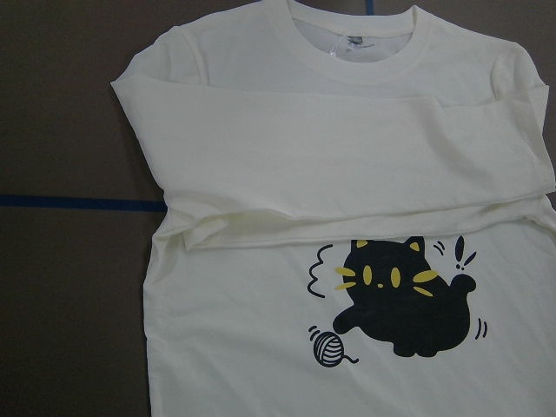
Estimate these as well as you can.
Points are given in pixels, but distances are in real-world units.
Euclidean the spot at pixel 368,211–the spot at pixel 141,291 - 0.231 meters
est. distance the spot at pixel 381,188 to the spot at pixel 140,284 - 0.254 meters
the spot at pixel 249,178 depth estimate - 0.394 meters
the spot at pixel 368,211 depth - 0.412 meters
